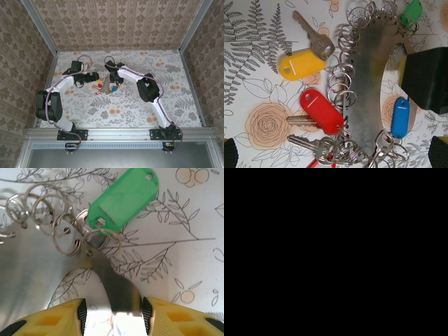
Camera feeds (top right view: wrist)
Grasp planning: width of the solid red tag at 321,110? Answer in centimeters. Number only. Answer: 2.2
From the image, estimate how long the solid red tag at 321,110 really is. Answer in centimeters. Number only. Answer: 5.1
How far back from the lens is the yellow tag at 297,64? Answer in centimeters. Number only. Answer: 17.7
